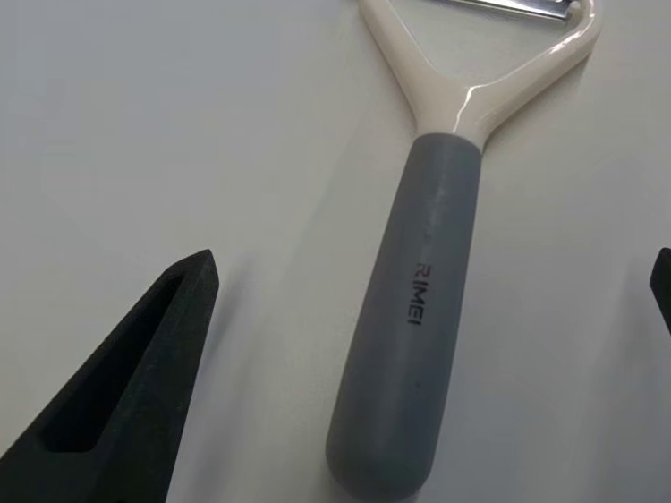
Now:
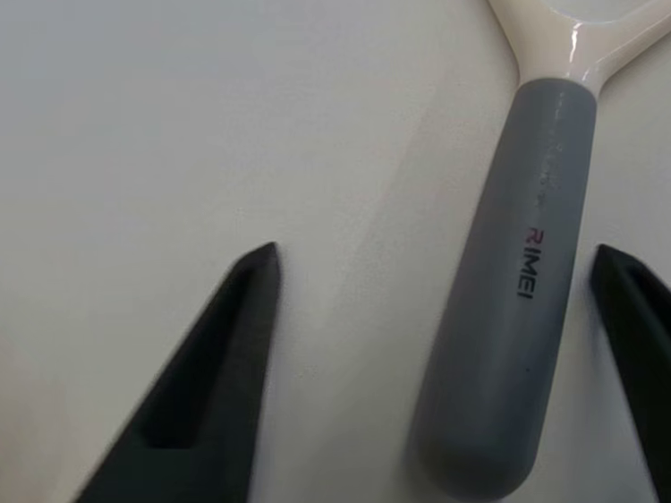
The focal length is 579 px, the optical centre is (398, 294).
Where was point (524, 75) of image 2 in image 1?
[419, 128]
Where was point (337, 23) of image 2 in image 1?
[258, 91]
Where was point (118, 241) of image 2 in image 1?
[67, 288]
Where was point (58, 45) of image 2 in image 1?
[11, 118]
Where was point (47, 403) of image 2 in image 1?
[4, 435]
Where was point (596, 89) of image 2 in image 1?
[480, 142]
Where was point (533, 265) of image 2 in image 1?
[421, 295]
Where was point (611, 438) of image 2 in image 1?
[505, 441]
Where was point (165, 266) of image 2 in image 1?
[109, 308]
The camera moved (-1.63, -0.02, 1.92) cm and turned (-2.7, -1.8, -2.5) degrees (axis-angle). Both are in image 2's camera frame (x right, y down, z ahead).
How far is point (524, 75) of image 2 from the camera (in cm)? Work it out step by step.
Same point in image 1: (419, 128)
Lens distortion: small
Without the rotation = (419, 128) rotated by (2.7, 1.8, 2.5) degrees = (446, 99)
Parallax in x = 446 − 524 = -78 px
Pixels from centre = 446 − 398 = 48 px
Depth = (focal length × move right − pixels from centre × move ahead) / parallax = (579 × (-1.63) − 48 × 1.92) / (-78) = (-943.77 − 92.16) / (-78) = -1035.93 / (-78) = 13.3 cm
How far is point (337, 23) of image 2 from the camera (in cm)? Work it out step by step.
Same point in image 1: (258, 91)
Lens distortion: small
Without the rotation = (258, 91) rotated by (2.7, 1.8, 2.5) degrees = (284, 56)
Parallax in x = 284 − 337 = -53 px
Pixels from centre = 284 − 398 = -114 px
Depth = (focal length × move right − pixels from centre × move ahead) / parallax = (579 × (-1.63) − (-114) × 1.92) / (-53) = (-943.77 − (-218.88)) / (-53) = -724.89 / (-53) = 13.7 cm
